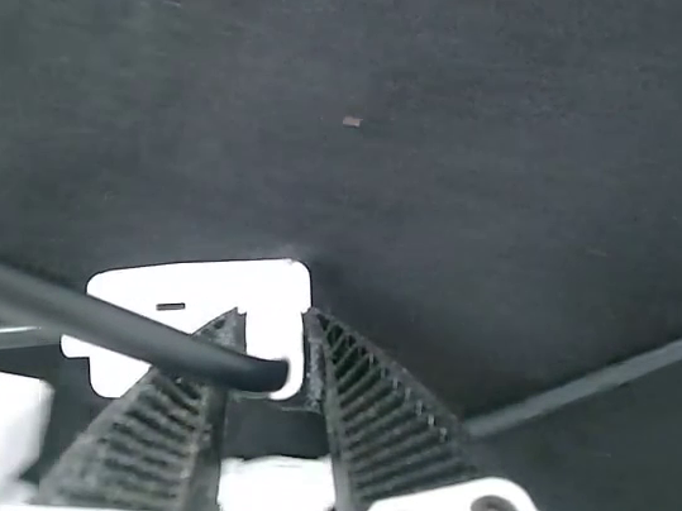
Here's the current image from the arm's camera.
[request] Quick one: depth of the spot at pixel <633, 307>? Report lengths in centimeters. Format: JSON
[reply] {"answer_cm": 15}
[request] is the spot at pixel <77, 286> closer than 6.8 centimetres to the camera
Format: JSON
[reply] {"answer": false}
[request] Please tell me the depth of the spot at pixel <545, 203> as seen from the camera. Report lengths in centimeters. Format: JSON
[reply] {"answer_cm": 15}
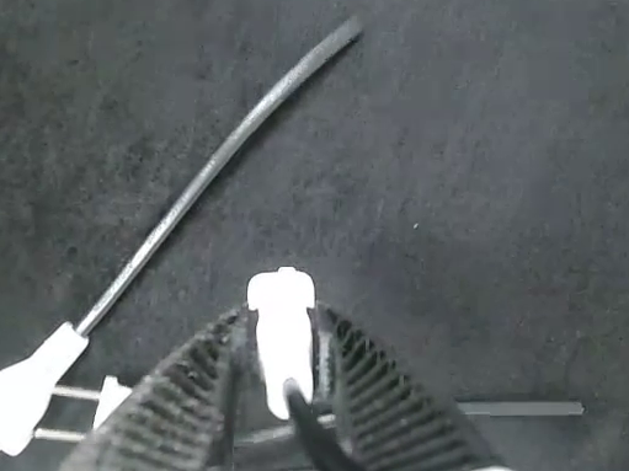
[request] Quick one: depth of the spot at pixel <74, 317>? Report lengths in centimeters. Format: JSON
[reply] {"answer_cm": 18}
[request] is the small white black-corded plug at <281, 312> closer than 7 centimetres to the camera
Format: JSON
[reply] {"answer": false}
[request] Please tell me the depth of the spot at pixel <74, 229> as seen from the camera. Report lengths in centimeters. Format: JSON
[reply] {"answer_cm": 18}
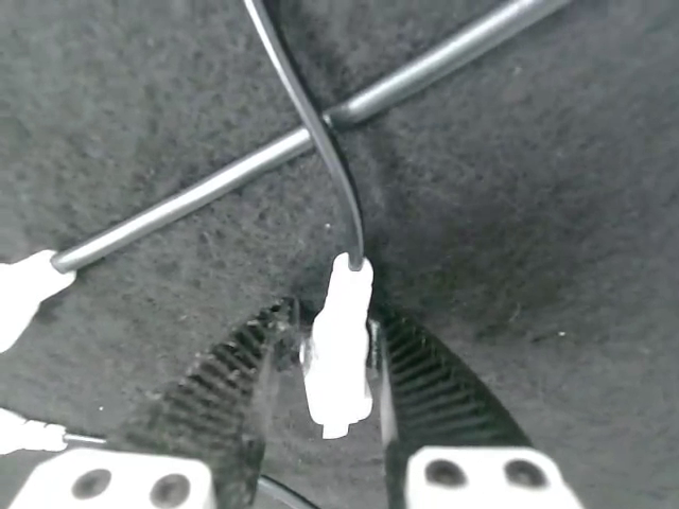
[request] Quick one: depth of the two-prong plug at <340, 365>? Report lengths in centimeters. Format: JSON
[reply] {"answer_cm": 11}
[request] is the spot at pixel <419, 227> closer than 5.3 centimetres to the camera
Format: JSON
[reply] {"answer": false}
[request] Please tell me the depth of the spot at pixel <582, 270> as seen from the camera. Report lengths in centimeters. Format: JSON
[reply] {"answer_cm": 10}
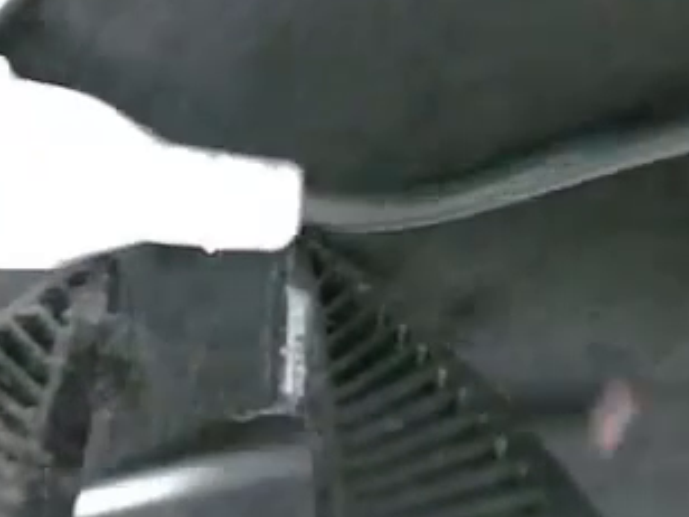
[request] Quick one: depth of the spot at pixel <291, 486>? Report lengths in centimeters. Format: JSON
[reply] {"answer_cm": 15}
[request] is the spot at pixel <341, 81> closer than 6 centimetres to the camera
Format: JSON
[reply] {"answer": false}
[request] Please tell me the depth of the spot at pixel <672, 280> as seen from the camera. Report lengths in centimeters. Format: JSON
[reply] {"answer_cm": 13}
